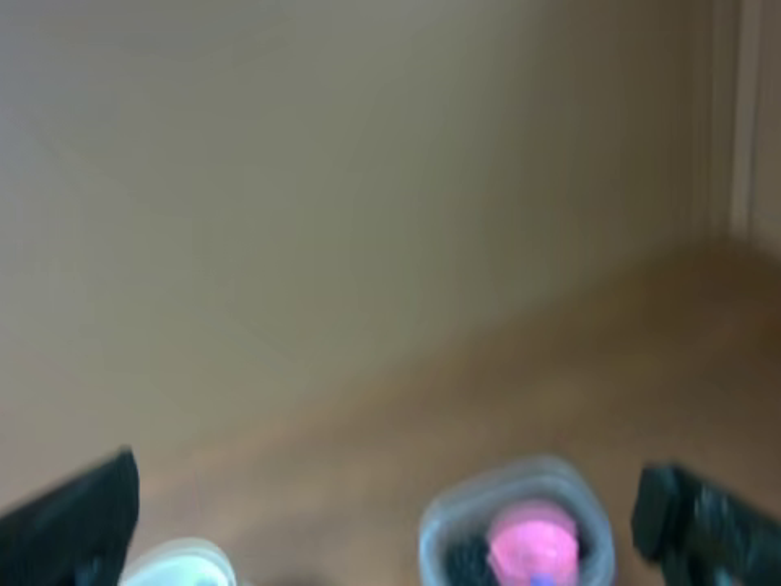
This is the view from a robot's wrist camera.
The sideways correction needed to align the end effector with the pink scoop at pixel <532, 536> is 12.3 centimeters to the right.
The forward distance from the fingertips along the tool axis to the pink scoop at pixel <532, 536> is 27.1 centimeters.
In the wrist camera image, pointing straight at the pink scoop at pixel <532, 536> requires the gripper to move down.
